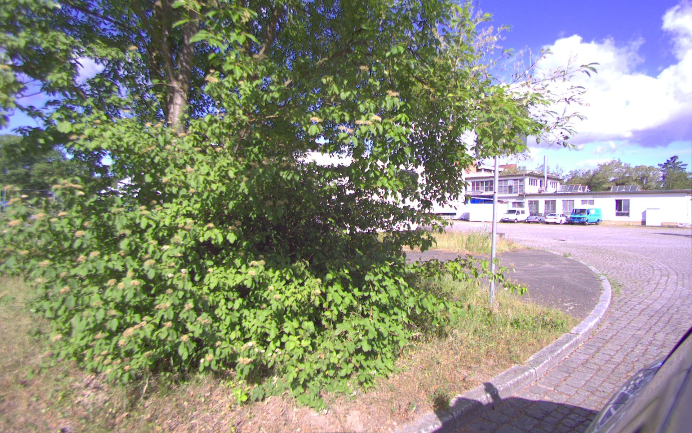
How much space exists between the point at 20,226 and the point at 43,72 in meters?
1.01

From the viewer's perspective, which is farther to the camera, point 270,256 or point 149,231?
point 270,256

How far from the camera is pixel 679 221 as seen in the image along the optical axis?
4195 cm

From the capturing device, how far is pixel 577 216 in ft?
146

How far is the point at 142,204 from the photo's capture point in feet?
8.70

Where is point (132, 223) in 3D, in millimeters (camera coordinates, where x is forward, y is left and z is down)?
(2212, 1293, 69)

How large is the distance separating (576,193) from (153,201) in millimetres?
59003

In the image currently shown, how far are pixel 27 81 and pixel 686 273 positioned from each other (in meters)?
12.9

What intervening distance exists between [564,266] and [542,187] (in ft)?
184

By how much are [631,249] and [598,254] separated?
392 cm

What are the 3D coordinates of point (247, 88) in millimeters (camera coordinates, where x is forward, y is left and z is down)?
(2056, 538, -681)

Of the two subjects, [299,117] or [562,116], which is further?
[562,116]

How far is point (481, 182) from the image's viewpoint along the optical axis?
205 feet

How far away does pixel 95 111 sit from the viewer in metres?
2.36

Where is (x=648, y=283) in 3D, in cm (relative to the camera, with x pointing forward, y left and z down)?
(779, -668, 148)

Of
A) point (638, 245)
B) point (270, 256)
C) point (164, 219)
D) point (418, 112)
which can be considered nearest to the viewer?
point (418, 112)

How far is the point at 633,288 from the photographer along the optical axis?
712cm

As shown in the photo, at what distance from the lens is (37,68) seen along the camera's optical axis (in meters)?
2.38

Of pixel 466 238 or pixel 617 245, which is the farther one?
pixel 617 245

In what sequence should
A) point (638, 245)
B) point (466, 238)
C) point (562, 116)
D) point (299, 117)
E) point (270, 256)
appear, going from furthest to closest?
1. point (638, 245)
2. point (466, 238)
3. point (270, 256)
4. point (562, 116)
5. point (299, 117)

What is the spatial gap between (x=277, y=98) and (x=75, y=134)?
1.22 metres

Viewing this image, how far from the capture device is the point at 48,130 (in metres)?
2.27

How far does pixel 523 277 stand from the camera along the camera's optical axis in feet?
25.2
